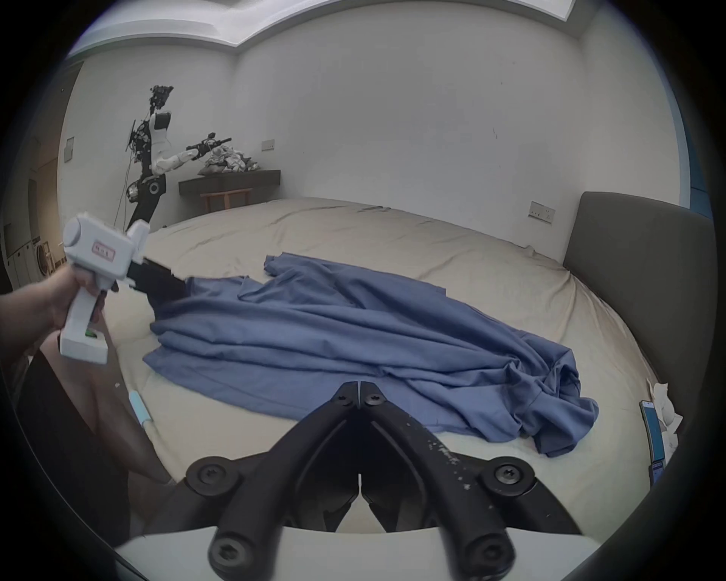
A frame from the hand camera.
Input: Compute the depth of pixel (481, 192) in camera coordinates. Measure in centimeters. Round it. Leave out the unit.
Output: 109
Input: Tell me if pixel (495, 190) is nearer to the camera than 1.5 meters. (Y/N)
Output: Y
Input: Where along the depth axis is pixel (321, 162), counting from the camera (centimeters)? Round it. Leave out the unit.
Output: 143
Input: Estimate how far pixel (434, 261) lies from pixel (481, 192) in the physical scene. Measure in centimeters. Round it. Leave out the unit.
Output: 89
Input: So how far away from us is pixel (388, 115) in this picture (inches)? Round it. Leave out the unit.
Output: 43
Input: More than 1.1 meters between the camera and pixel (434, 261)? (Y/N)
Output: N
